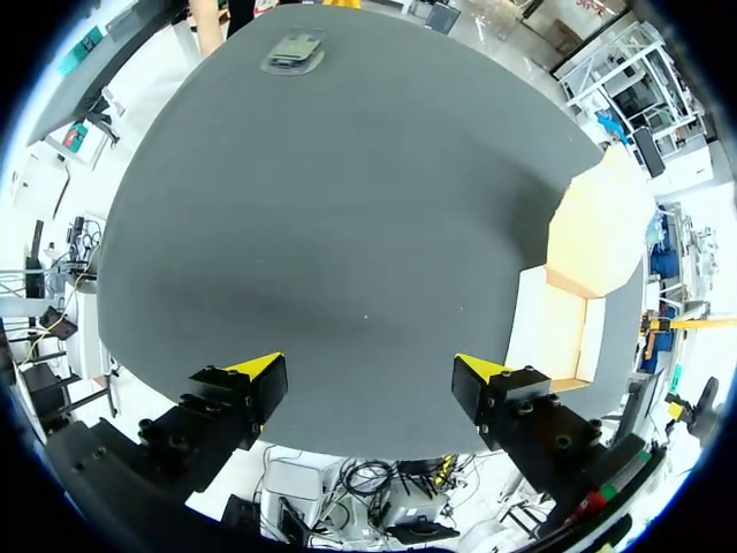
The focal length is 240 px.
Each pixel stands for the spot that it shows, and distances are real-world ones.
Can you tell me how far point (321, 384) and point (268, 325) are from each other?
2.87 inches

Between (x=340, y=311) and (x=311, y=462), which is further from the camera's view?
(x=311, y=462)

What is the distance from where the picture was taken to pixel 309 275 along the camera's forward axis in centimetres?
21.3

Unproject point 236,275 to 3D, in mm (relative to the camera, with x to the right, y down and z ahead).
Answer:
(-123, 5, 200)

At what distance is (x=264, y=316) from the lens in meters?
0.202

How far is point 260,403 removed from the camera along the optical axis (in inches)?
2.98

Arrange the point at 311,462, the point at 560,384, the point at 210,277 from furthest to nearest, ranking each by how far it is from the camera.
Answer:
1. the point at 311,462
2. the point at 560,384
3. the point at 210,277

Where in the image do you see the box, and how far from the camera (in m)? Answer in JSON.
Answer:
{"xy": [570, 311], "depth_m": 0.273}

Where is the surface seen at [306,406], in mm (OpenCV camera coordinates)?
(-61, 129, 201)

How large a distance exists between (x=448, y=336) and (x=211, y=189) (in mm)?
287

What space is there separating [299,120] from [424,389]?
317mm

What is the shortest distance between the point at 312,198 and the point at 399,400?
0.215 m

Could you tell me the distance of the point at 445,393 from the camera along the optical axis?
0.227 metres

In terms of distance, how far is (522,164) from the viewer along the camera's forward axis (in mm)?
280

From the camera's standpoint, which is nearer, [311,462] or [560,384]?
[560,384]

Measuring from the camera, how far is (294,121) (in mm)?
223

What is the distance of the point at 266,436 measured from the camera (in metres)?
0.189

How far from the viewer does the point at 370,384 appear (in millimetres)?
214
